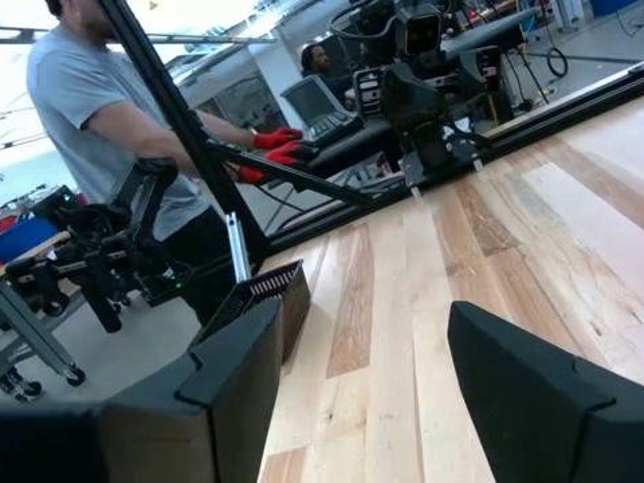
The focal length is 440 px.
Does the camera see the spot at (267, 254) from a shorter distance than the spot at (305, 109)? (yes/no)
yes
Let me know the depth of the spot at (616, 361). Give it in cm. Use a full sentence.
The spot at (616, 361) is at a depth of 28.1 cm.
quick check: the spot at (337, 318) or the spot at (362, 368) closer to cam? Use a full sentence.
Looking at the spot at (337, 318) and the spot at (362, 368), what sits nearer the lens is the spot at (362, 368).
